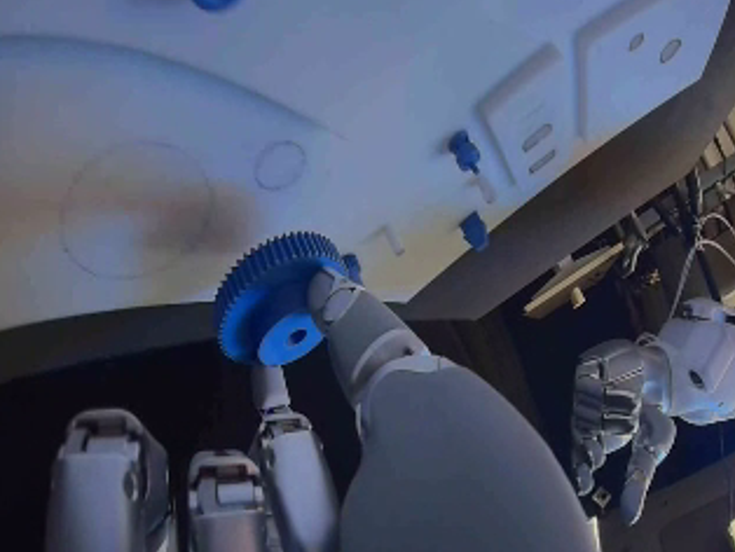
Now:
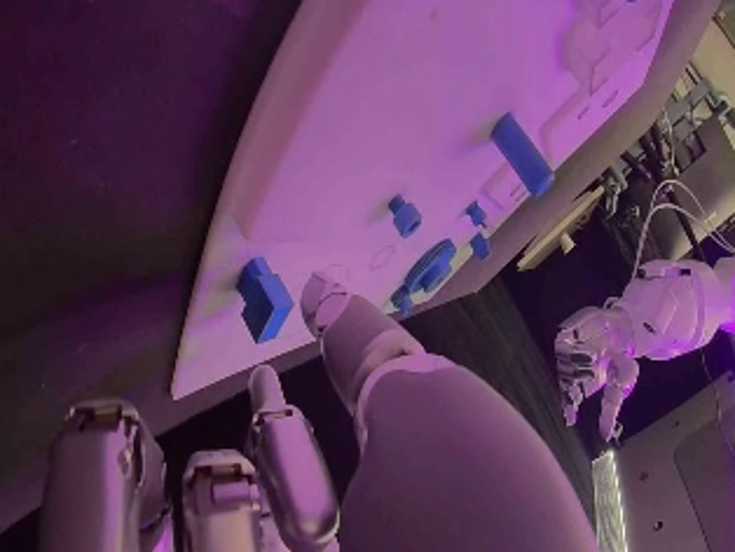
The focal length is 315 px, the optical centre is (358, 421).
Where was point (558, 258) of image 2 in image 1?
[566, 313]
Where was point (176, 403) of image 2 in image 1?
out of view
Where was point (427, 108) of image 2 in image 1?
out of view
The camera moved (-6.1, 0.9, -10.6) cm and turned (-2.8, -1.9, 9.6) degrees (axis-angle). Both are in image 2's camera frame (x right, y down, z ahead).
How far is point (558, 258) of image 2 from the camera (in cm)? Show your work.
Same point in image 1: (566, 313)
Lens distortion: too large to triangulate
Depth by eye: about 205.7 cm
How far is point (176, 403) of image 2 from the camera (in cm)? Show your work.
Same point in image 1: out of view, so can't triangulate
Depth by eye: about 19.2 cm
